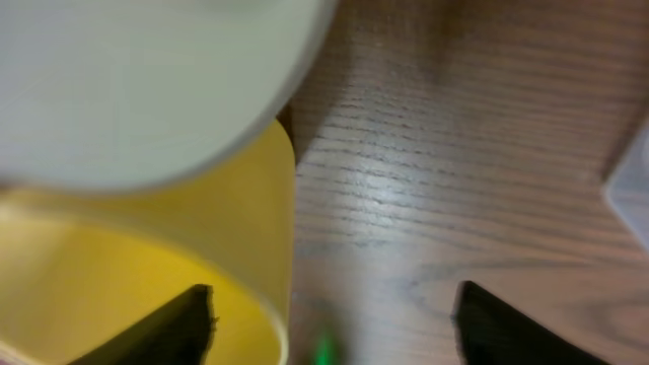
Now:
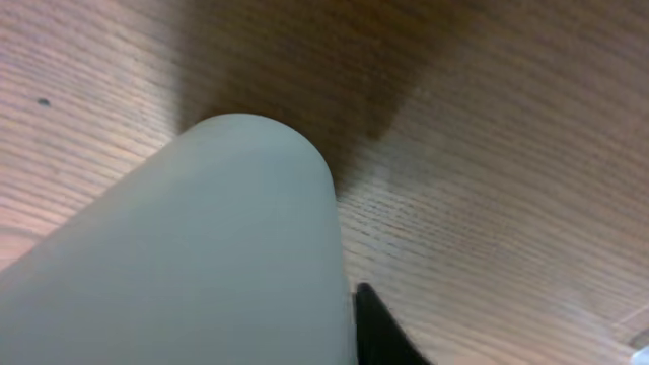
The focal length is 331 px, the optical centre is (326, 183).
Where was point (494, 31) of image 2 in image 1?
out of view
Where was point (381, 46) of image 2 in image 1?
out of view
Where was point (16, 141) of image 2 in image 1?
out of view
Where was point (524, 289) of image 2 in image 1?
[427, 130]
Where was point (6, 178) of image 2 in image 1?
out of view
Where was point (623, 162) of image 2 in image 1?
out of view
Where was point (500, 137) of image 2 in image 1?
out of view
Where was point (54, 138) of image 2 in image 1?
out of view
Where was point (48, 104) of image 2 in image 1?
out of view
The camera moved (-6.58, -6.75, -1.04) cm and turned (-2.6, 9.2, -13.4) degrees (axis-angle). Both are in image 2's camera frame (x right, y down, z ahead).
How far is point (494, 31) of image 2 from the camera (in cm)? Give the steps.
In image 1: out of view, so can't triangulate
Depth by eye ≈ 8.7 cm
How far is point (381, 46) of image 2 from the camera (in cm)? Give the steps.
In image 1: out of view, so can't triangulate
Depth by eye ≈ 9.1 cm
